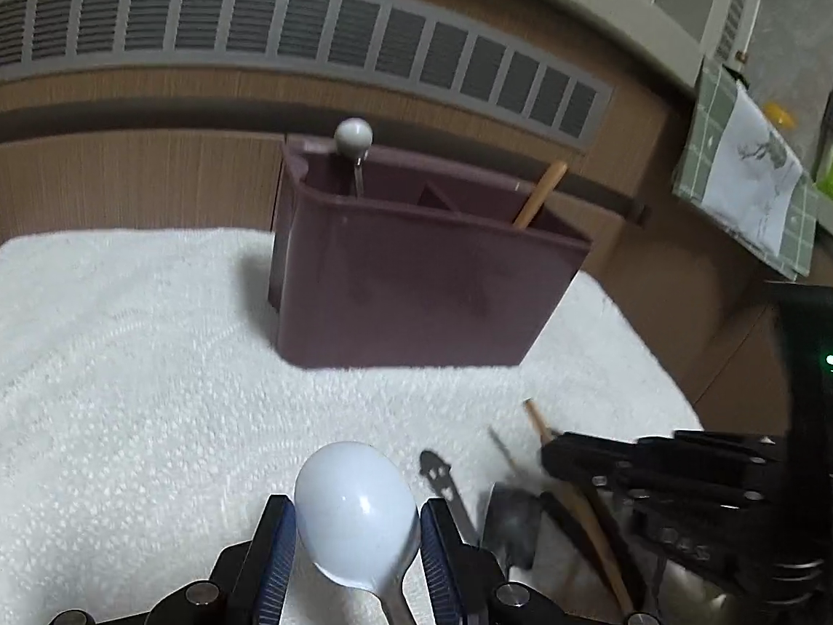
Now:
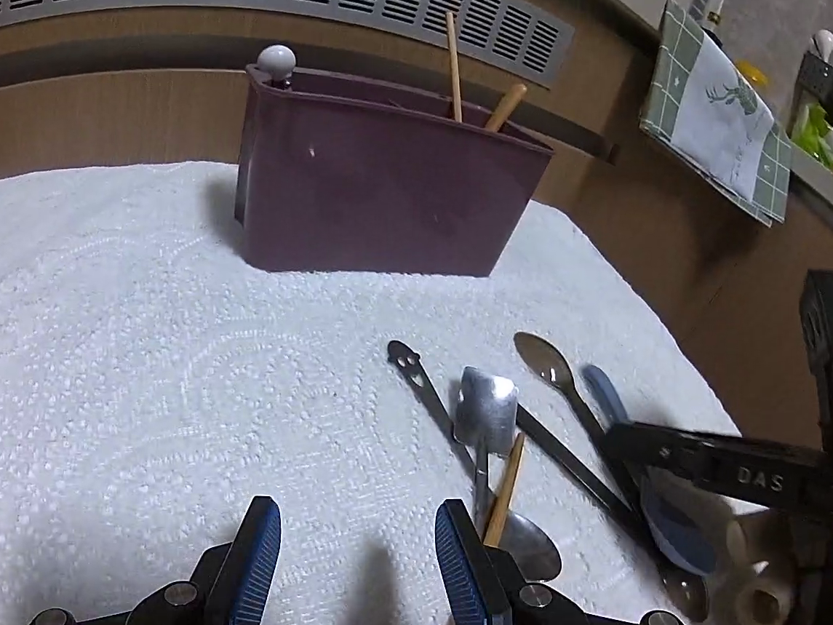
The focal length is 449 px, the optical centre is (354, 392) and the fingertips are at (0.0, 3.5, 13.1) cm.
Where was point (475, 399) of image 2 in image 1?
[502, 514]
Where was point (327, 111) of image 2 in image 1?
[365, 218]
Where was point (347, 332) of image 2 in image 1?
[381, 442]
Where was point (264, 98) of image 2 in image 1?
[301, 198]
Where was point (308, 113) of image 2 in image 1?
[345, 219]
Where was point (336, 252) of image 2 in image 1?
[371, 348]
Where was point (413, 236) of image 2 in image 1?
[447, 332]
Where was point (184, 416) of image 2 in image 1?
[224, 536]
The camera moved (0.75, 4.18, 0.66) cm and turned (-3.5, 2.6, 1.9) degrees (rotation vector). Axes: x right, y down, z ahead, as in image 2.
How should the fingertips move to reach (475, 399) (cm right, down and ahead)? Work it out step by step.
In image 1: (502, 514)
Lens distortion: too large to triangulate
Depth ≈ 19.9 cm
Right of the camera = (x − centre x) × depth / focal length = (475 − 354) × 19.9 / 449 = 5.4 cm
Down from the camera = (y − centre y) × depth / focal length = (399 − 392) × 19.9 / 449 = 0.3 cm
From the fingertips = (right, down, depth) − fingertips = (5.4, 0.3, 19.9) − (0.0, 3.5, 13.1) = (5.4, -3.2, 6.8) cm
Between the fingers? no
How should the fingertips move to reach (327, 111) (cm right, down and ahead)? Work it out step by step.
In image 1: (365, 218)
Lens distortion: too large to triangulate
Depth ≈ 18.2 cm
Right of the camera ≈ -1.3 cm
Down from the camera ≈ -13.3 cm
From the fingertips = (right, down, depth) − fingertips = (-1.3, -13.3, 18.2) − (0.0, 3.5, 13.1) = (-1.3, -16.8, 5.1) cm
Between the fingers? no
